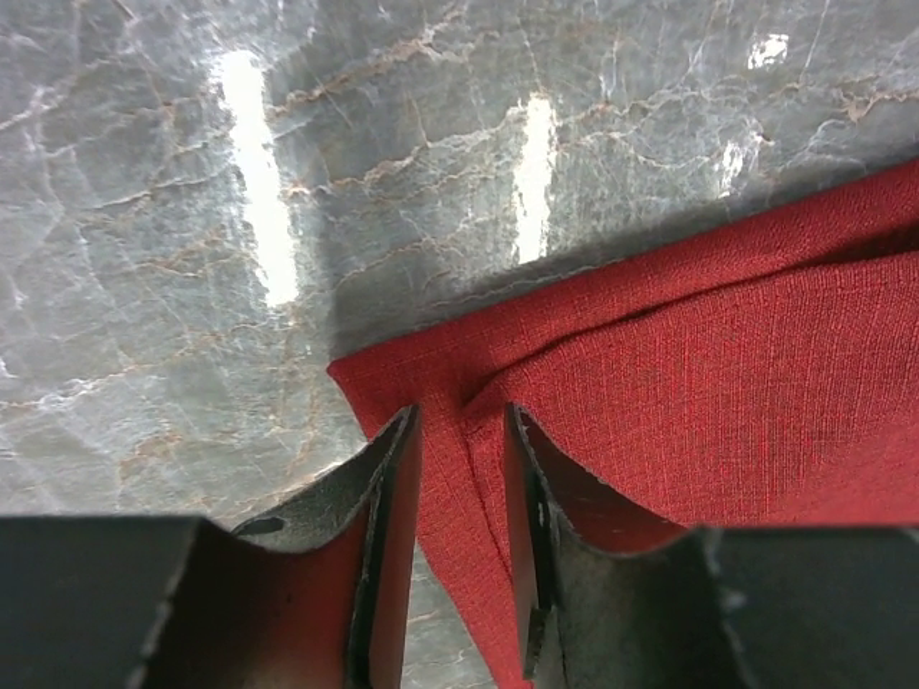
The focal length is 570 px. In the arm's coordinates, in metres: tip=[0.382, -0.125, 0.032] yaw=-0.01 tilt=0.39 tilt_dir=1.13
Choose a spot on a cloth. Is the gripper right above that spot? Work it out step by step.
Cloth: pixel (725, 372)
Spot straight below the gripper: (455, 395)
Gap right in the picture ≈ 0.085 m
Gap up in the picture ≈ -0.004 m
Picture right, in the arm's axes = (cos(yaw), sin(yaw)) = (cos(-0.01), sin(-0.01)) = (1.000, -0.010)
Picture up, in the arm's axes = (-sin(yaw), cos(yaw)) = (0.010, 1.000)
Move = gap right × picture right + gap up × picture up = 0.085 × (1.000, -0.010) + (-0.004) × (0.010, 1.000) = (0.085, -0.005) m
Goal = tip + move = (0.382, -0.125) + (0.085, -0.005) = (0.467, -0.130) m
Distance to move = √(0.085² + (-0.005)²) = 0.085 m
Lined up (within 0.02 m)? 0.085 ≥ 0.02, so no
